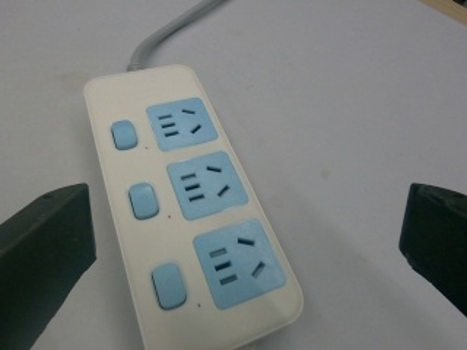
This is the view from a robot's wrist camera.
Edge to edge, how wide is the blue switch located at x=168, y=282 (millimetres)?
12mm
What depth does the camera see the blue switch located at x=168, y=282 at?
A. 561mm B. 273mm C. 133mm D. 65mm
C
I want to know how far the power strip is from the camera.
A. 621mm B. 135mm C. 289mm D. 63mm
B
How long is the blue switch located at x=168, y=282 from one end to the other (millimetres)?
18mm
